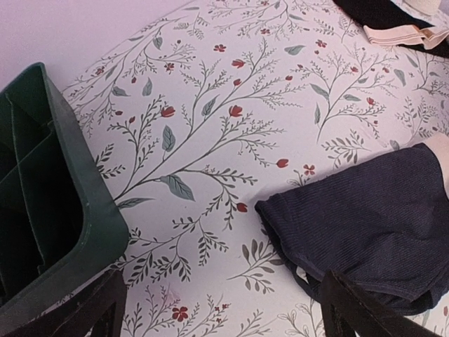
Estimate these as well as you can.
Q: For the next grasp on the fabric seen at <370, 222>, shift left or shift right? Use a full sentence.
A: Compared with the jaws, the fabric seen at <370, 222> is off to the right.
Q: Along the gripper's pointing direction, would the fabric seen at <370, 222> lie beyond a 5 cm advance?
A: yes
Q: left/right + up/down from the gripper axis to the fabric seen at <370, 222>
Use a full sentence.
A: In the gripper's own frame, pointing the fingers straight at the fabric seen at <370, 222> calls for a shift of 13.1 cm to the right and 3.8 cm down.
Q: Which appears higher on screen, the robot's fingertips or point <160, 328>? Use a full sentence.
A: In the picture, the robot's fingertips appear higher than point <160, 328>.
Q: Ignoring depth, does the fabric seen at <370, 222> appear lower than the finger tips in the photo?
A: No.
